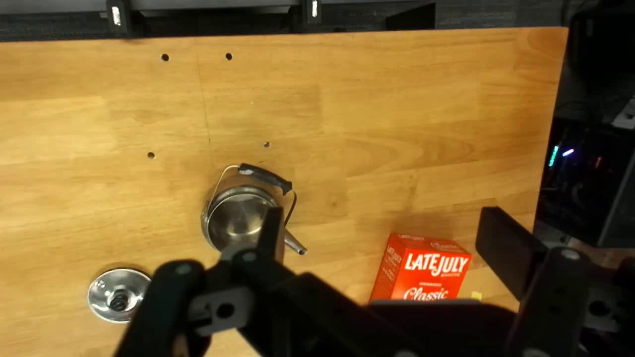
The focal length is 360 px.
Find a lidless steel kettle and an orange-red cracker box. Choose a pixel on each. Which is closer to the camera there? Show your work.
Lidless steel kettle: pixel (252, 190), depth: about 48.7 cm
Orange-red cracker box: pixel (424, 266), depth: about 60.0 cm
Compare the depths: 48.7 < 60.0
Closer to the camera: lidless steel kettle
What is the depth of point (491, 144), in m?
0.624
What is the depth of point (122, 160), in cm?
49.1
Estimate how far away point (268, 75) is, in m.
0.500
